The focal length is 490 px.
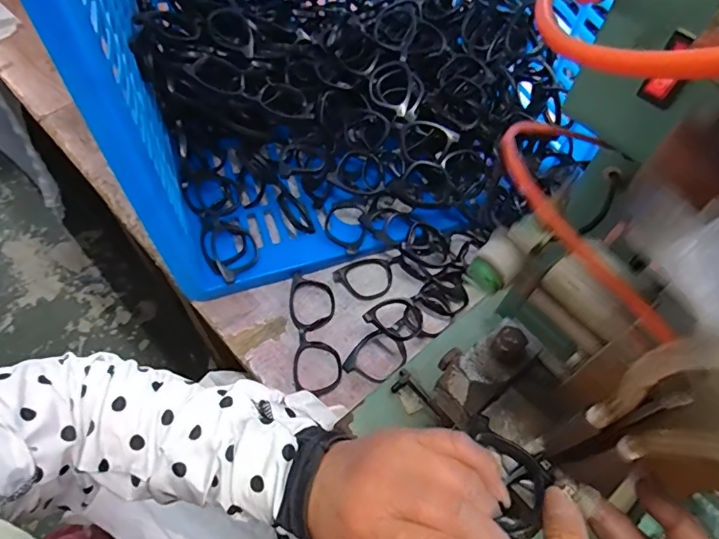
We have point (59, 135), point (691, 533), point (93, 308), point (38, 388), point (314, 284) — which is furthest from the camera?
point (93, 308)

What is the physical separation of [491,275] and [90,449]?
0.841 ft

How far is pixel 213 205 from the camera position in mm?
549

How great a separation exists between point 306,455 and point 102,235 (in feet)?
4.51

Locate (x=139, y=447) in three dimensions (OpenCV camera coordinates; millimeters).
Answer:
(-136, 110, 306)

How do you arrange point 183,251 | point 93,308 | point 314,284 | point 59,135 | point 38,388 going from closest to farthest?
point 38,388 < point 183,251 < point 314,284 < point 59,135 < point 93,308

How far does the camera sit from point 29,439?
272 millimetres

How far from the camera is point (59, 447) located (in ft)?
0.93

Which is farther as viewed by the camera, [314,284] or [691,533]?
[314,284]

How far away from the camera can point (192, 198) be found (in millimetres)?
560

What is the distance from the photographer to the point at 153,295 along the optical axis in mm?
1333

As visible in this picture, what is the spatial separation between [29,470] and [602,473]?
31.9cm

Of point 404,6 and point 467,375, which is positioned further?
point 404,6

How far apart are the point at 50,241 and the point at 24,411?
1368 millimetres

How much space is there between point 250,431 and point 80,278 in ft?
4.19

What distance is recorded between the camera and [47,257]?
1424 millimetres

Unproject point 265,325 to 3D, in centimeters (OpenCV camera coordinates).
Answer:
(-9.8, 5.8, 51.8)

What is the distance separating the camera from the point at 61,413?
29.5 cm

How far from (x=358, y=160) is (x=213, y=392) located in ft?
1.17

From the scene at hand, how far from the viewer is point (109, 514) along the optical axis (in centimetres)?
43.1

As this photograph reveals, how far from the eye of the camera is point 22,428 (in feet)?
0.89

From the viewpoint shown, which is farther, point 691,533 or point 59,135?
point 59,135

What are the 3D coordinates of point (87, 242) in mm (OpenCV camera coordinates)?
(-797, -79, 1448)
